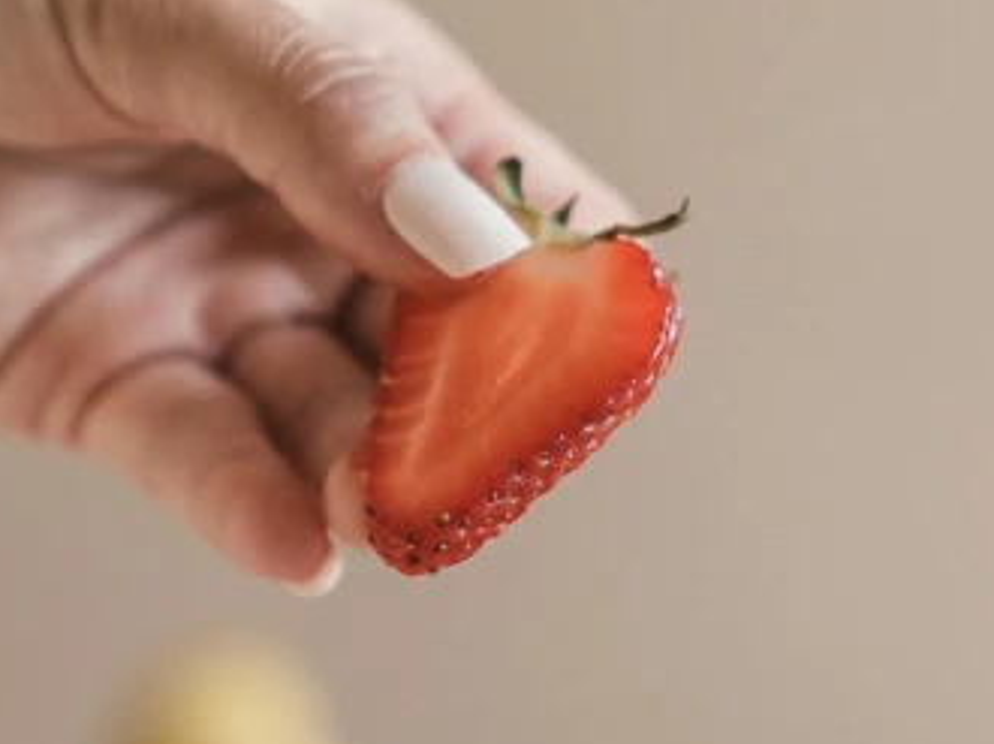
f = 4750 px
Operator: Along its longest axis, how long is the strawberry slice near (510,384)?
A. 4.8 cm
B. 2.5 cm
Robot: A
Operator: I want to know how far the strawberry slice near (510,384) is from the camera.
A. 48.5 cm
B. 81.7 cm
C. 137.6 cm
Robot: A
